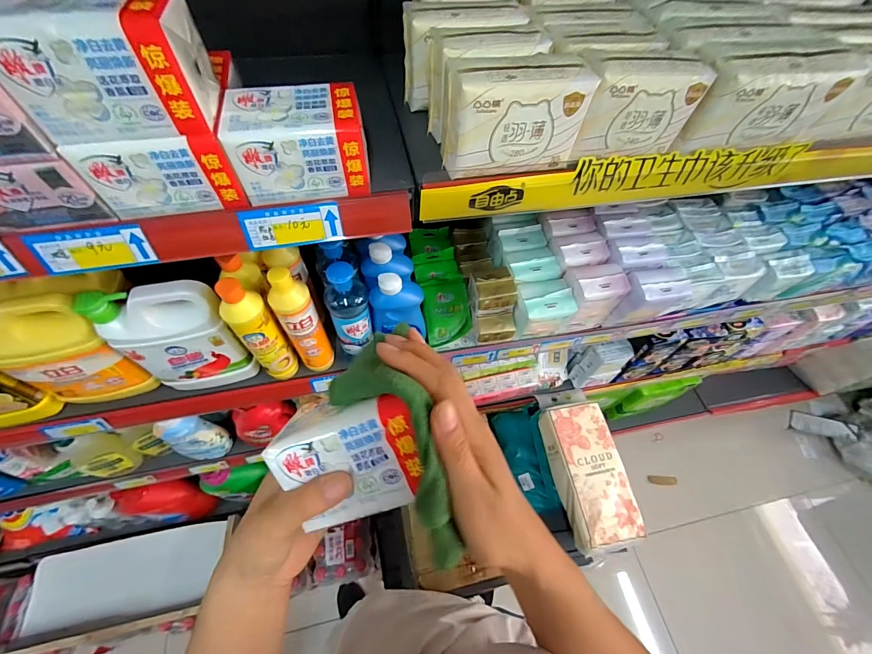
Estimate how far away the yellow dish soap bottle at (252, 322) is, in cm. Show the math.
Edges: (218, 279), (295, 374)
Physical size: about 18.0 cm
Size in pixels = sqrt((295 - 218)^2 + (374 - 279)^2) = 122 px
Focal length: about 370 px
Depth = focal length * physical size / size in pixels = 370 * 18.0 / 122 = 54.6 cm
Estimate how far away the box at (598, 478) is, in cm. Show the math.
Edges: (563, 404), (614, 549)
Physical size: about 38.1 cm
Size in pixels = sqrt((614 - 563)^2 + (549 - 404)^2) = 154 px
Depth = focal length * physical size / size in pixels = 370 * 38.1 / 154 = 91.5 cm
